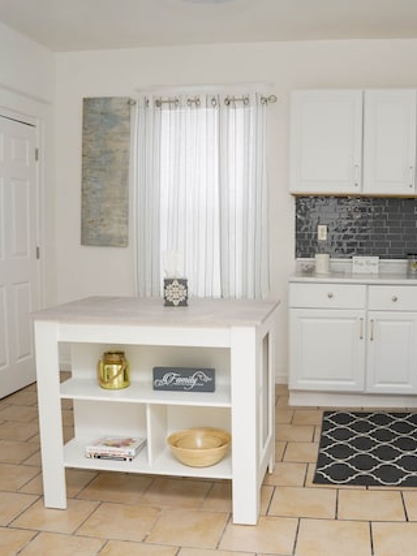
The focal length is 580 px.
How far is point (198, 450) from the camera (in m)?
2.668
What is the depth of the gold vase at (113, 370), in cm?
261.7
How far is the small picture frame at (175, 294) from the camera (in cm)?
272.7
